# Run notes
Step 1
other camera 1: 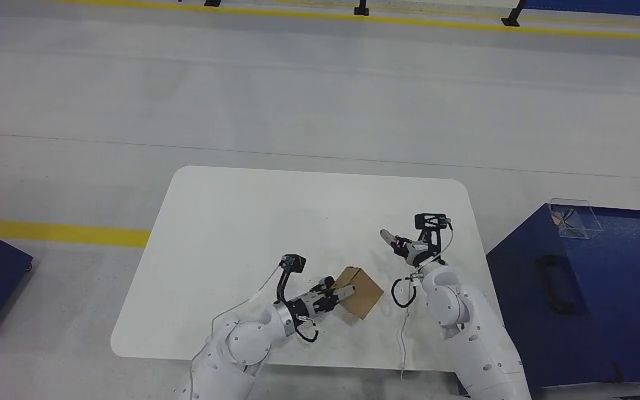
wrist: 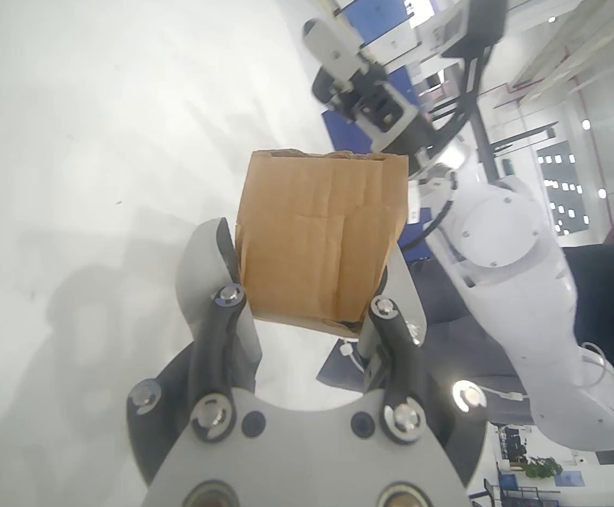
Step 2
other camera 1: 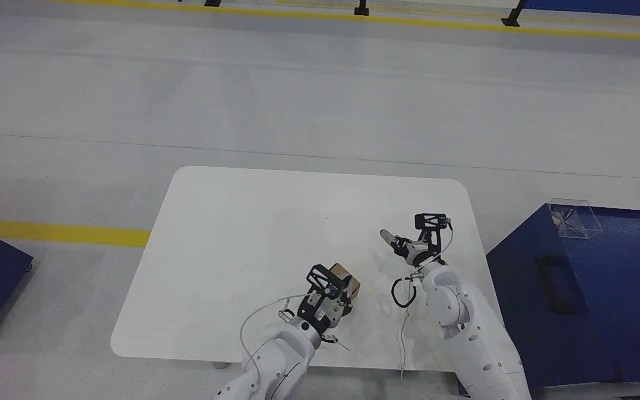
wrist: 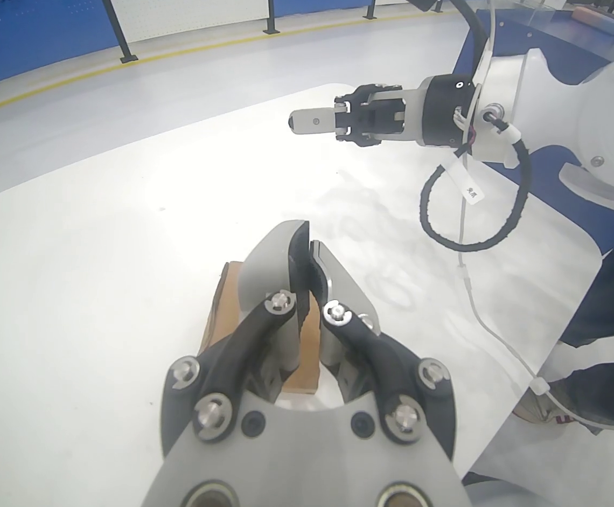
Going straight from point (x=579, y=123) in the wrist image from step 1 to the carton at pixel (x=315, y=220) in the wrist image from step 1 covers 7.251 m.
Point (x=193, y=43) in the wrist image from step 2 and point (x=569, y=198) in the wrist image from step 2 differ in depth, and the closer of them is point (x=569, y=198) in the wrist image from step 2.
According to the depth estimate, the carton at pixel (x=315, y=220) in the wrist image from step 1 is 0.112 m from the camera.
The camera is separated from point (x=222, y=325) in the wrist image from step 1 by 0.083 m.
